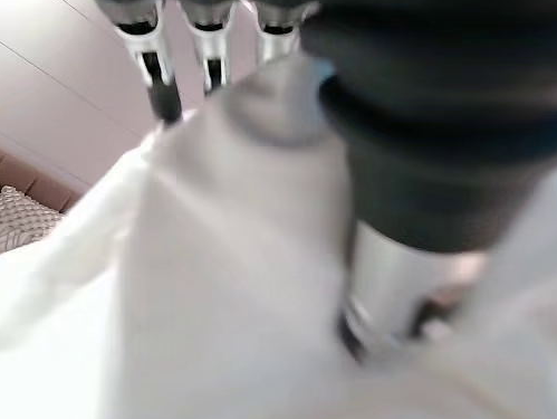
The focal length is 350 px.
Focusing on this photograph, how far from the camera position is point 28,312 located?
4.53 inches

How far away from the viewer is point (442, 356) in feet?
0.32

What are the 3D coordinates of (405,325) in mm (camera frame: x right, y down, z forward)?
(33, 31, 94)

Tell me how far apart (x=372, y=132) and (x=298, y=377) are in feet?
0.21

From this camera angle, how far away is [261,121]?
0.10m

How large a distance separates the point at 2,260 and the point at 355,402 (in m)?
0.13

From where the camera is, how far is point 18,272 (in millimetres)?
120

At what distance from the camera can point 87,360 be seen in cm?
10.0

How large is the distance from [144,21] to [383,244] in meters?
0.09

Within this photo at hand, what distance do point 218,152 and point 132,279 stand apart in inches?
1.66

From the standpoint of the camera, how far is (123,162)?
0.11m

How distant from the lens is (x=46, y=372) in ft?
0.35

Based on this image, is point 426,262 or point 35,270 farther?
point 35,270

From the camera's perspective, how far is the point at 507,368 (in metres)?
0.10

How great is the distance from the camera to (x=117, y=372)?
8.7 cm

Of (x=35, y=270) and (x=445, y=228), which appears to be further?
(x=35, y=270)

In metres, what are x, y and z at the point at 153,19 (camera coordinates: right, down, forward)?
(-0.037, -0.057, 0.104)

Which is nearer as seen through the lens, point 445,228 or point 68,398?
point 445,228

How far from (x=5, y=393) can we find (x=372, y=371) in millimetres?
121

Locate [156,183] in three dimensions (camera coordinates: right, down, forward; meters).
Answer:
(-0.034, -0.007, 0.096)

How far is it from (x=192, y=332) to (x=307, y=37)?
7.4cm
